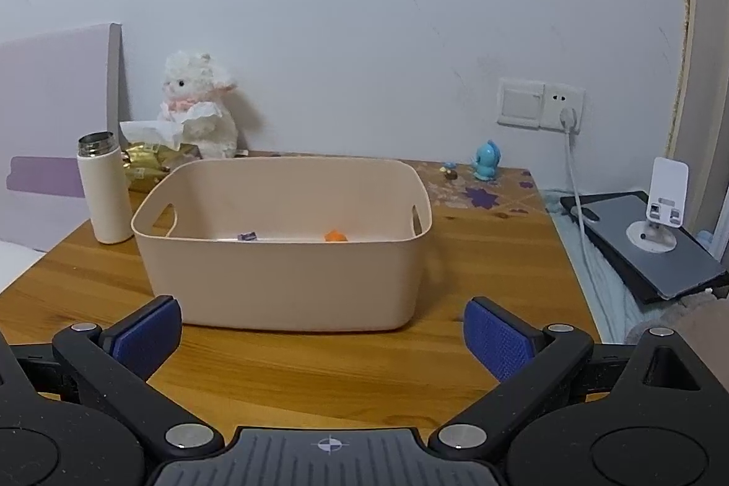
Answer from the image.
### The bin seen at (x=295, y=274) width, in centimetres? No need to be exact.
Approx. 26 cm

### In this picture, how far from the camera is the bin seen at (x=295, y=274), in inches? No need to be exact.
Approx. 16 in

